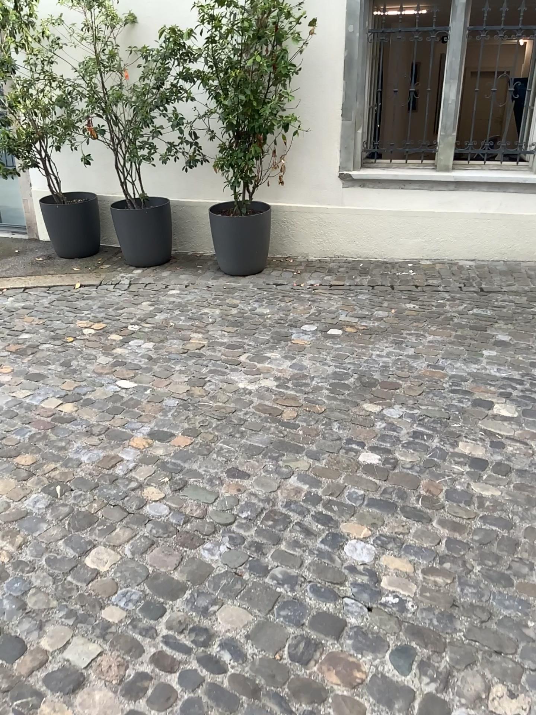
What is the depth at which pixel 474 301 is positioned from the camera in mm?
4320

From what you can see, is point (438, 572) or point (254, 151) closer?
point (438, 572)

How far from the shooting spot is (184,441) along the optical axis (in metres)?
2.71

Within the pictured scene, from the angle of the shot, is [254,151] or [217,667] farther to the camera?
[254,151]

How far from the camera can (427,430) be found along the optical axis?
8.95 ft

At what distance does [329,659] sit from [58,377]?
231 centimetres

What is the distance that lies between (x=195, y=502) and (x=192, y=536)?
0.19 m

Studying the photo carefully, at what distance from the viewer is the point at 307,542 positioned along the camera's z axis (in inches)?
82.0

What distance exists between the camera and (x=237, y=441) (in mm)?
2701

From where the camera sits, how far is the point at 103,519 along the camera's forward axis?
2.24 metres

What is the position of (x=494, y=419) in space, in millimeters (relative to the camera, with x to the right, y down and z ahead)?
(1063, 324, 2781)

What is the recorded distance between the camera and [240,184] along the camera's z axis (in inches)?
194

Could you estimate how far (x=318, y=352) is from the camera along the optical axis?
3.57m

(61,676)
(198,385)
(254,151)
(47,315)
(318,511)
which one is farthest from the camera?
(254,151)

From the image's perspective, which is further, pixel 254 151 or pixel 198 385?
pixel 254 151

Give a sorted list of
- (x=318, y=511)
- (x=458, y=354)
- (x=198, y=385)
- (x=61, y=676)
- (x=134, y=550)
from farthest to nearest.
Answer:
(x=458, y=354) → (x=198, y=385) → (x=318, y=511) → (x=134, y=550) → (x=61, y=676)

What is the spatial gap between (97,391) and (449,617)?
212 cm

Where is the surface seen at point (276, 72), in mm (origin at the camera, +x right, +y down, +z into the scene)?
(72, -2084, 4473)

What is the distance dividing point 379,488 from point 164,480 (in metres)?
0.87

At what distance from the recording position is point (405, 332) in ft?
12.5

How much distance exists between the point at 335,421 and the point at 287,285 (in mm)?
2195

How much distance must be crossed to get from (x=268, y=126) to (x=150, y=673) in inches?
154

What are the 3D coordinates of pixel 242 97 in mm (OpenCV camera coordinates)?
(-183, -1923, 4539)
